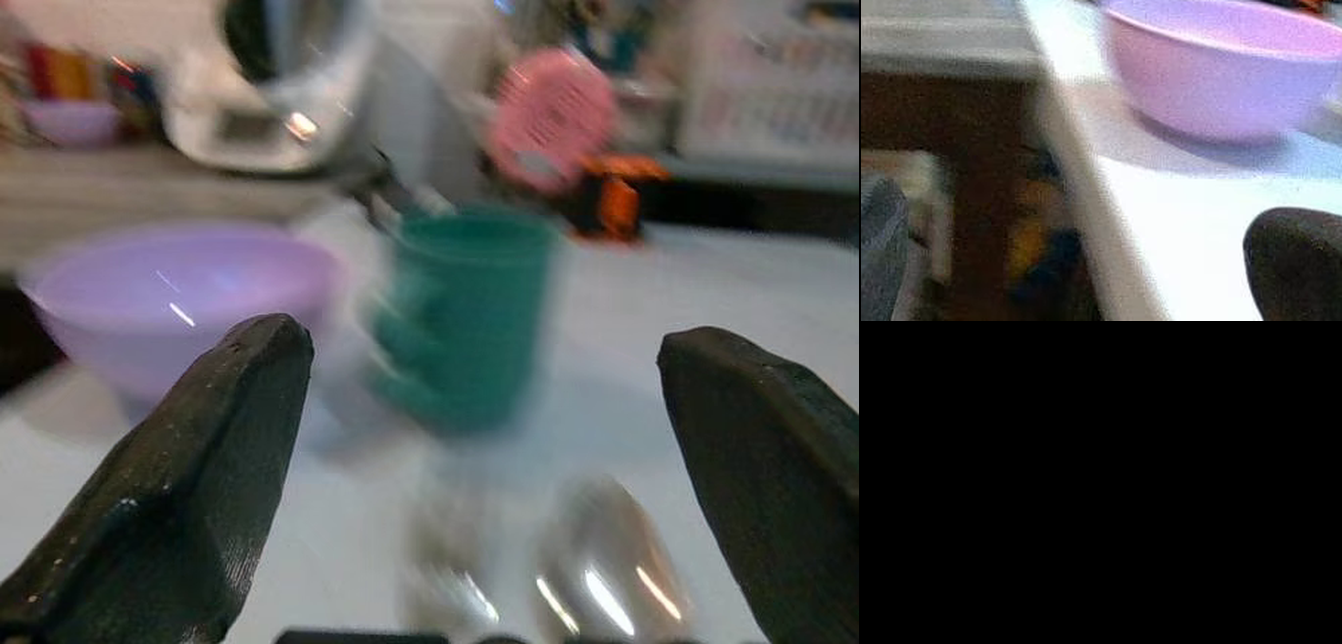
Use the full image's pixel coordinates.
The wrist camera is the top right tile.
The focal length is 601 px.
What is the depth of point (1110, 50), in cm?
33.5
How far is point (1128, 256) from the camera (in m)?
0.255
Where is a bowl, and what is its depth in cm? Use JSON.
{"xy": [1222, 61], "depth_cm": 27.5}
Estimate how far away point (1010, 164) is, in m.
0.511
